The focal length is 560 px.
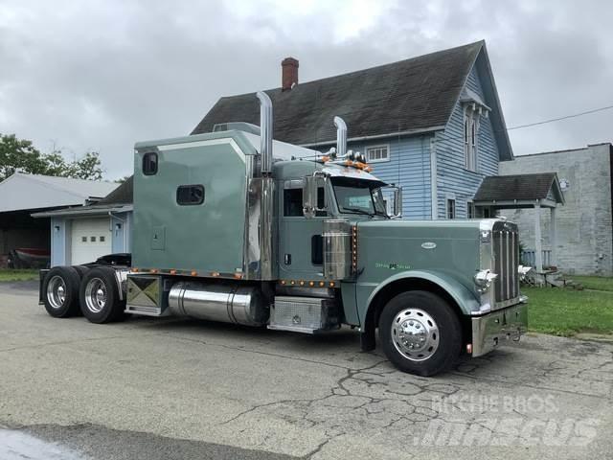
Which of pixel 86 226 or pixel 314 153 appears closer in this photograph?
pixel 314 153

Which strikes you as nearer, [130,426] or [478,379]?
[130,426]

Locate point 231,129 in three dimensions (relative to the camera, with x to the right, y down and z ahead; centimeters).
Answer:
(-125, -166, 936)

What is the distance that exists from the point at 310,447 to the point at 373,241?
3.70 meters

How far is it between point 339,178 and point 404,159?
11.1 metres

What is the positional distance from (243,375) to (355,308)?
189cm

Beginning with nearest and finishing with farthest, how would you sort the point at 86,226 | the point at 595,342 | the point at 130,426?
the point at 130,426
the point at 595,342
the point at 86,226

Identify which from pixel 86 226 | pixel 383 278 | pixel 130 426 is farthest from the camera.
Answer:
pixel 86 226

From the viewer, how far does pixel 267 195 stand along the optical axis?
837 centimetres

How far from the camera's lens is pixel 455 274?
6953 mm

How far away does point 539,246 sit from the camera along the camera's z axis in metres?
18.6

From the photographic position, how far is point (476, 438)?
15.4 feet

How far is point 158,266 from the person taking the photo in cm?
961

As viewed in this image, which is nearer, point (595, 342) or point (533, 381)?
point (533, 381)

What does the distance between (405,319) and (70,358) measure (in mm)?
4415

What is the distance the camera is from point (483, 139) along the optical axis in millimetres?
22172

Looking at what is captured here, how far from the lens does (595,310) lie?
12.4 metres

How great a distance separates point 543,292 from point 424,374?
1109 cm

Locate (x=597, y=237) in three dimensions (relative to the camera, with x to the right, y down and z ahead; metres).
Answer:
(15.25, 0.38, 29.52)

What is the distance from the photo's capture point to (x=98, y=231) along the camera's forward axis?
24.3 m

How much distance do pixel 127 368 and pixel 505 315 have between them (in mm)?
4763

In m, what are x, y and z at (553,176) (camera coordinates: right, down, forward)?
(8.57, -1.85, 19.56)

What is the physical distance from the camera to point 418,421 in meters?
5.12
